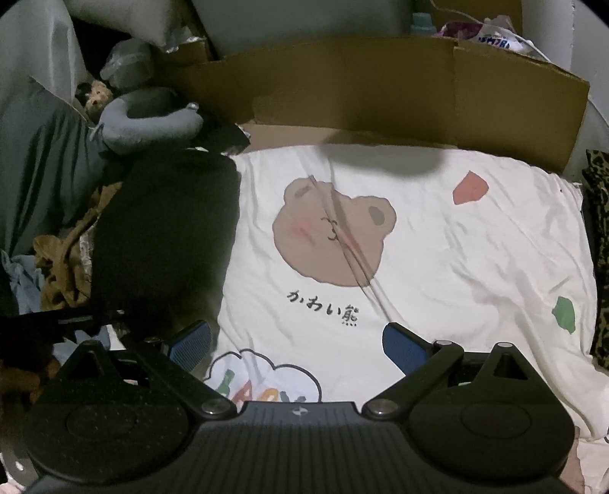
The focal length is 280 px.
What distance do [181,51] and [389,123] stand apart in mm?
535

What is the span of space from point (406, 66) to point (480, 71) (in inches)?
5.10

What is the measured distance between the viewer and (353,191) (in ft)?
1.459

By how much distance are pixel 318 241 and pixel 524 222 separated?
12.53 inches

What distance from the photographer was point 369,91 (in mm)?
465

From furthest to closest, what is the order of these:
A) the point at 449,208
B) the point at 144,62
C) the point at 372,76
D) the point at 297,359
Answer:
the point at 144,62 → the point at 372,76 → the point at 449,208 → the point at 297,359

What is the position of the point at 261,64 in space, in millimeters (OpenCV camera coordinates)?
(-93, -435, 522)

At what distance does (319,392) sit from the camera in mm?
297

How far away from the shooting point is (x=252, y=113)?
681 millimetres

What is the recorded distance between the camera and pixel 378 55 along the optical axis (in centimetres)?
38.9

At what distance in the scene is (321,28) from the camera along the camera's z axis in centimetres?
42.1

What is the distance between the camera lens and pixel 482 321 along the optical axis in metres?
0.278

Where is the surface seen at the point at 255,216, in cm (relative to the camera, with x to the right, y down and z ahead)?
(-8.0, -7.0, 47.3)

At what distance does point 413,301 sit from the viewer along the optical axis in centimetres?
32.2

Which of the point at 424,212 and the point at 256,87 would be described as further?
the point at 256,87

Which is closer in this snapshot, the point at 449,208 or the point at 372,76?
the point at 449,208

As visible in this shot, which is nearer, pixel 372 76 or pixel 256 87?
pixel 372 76

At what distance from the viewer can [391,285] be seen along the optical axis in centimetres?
34.3

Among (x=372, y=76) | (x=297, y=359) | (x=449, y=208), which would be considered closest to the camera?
(x=297, y=359)

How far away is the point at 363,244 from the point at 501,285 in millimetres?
198

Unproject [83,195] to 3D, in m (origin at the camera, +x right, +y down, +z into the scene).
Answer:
(-0.537, -0.154, 0.531)

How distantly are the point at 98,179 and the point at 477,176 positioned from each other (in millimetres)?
805

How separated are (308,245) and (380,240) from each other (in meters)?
0.102
